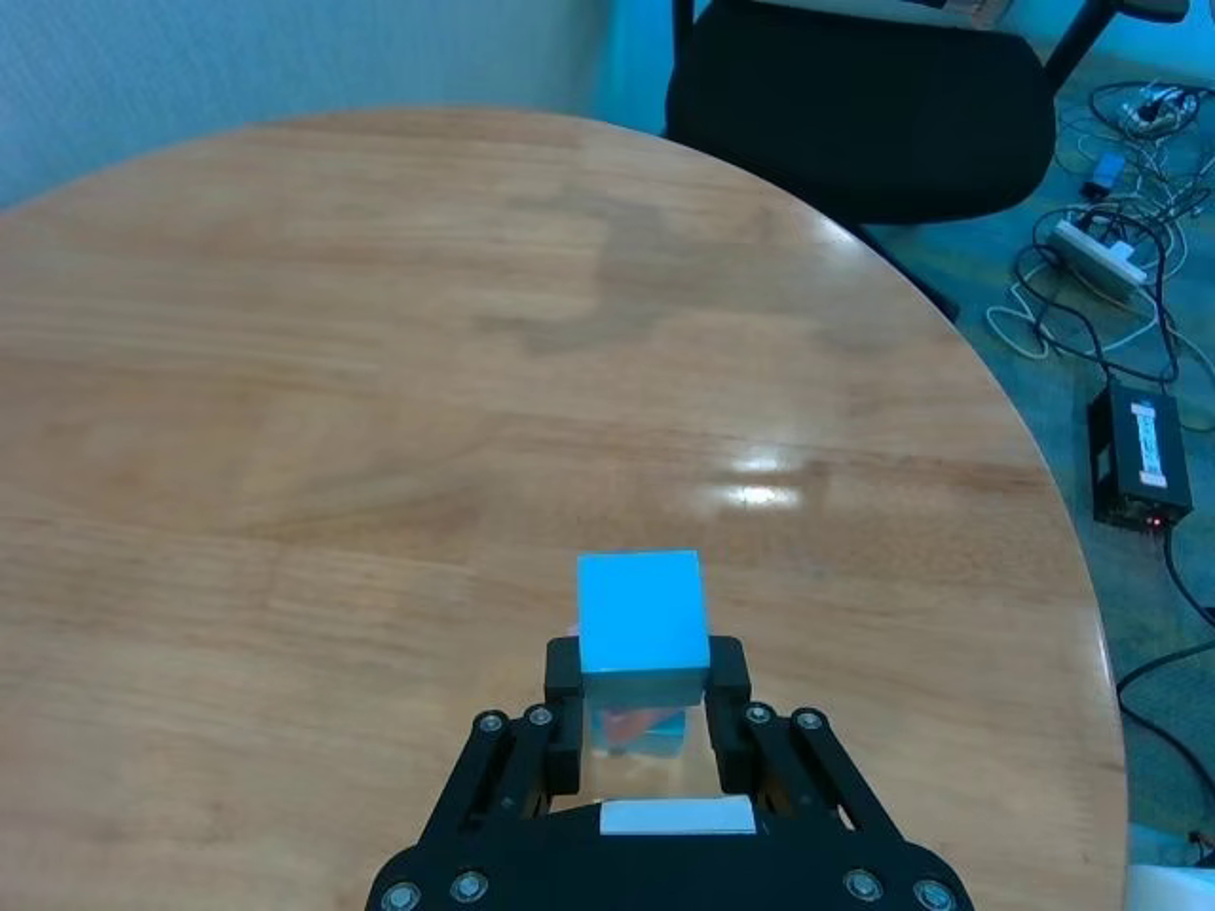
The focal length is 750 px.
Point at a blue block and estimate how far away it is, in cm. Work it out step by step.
Position in the image: (642, 625)
Endpoints: (641, 554), (645, 705)
Apparent size = sqrt((645 - 641)^2 + (705 - 554)^2) = 151 px
Physical size: about 3.6 cm
Depth = focal length * physical size / apparent size = 750 * 3.6 / 151 = 17.9 cm
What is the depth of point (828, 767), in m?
0.132
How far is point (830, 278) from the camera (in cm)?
37.9
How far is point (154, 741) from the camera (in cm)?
25.5
